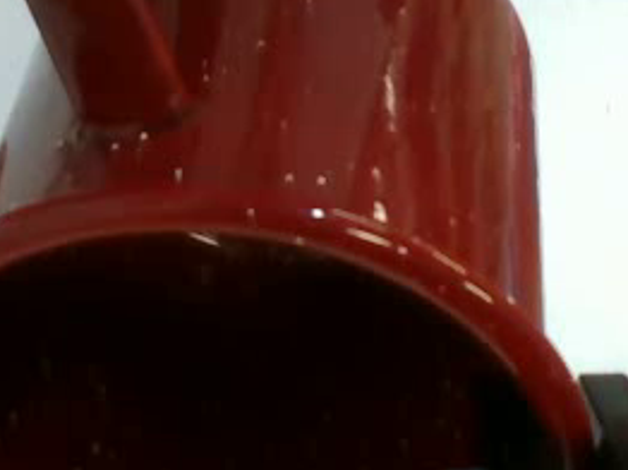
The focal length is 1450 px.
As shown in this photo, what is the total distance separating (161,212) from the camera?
14.8cm

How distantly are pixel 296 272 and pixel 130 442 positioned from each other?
0.039m

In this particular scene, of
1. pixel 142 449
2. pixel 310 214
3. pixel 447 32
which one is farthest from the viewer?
pixel 142 449

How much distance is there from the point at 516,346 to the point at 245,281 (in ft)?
0.281

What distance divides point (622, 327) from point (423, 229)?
0.239 meters

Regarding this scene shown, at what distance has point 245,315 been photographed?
9.30 inches

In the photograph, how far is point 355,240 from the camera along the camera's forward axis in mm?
149

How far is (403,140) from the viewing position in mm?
165

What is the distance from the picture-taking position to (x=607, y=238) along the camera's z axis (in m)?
0.395

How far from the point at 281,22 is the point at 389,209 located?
34mm

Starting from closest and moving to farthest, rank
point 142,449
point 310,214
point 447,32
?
1. point 310,214
2. point 447,32
3. point 142,449

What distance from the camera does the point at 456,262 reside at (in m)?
0.154

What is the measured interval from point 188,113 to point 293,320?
0.267 feet

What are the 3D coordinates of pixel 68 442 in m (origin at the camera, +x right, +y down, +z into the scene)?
(-0.037, 0.031, 0.216)

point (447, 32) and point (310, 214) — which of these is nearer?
point (310, 214)

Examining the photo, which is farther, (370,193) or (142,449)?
(142,449)

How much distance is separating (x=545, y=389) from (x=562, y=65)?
272 mm

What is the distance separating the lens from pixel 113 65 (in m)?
0.154

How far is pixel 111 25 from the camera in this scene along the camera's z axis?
0.497 ft

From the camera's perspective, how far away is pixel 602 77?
0.421 meters

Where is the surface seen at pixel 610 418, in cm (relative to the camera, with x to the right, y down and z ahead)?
(3.4, 2.1, 16.8)

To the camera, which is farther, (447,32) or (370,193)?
(447,32)

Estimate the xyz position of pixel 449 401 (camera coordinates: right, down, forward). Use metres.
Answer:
(0.020, 0.025, 0.219)
